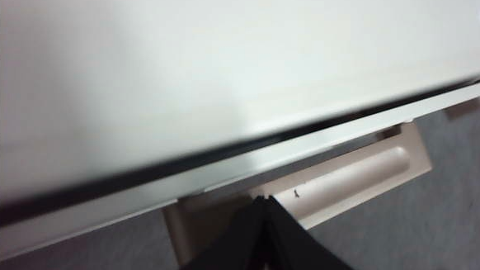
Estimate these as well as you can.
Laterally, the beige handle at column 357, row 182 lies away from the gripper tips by 3.7 centimetres to the right.
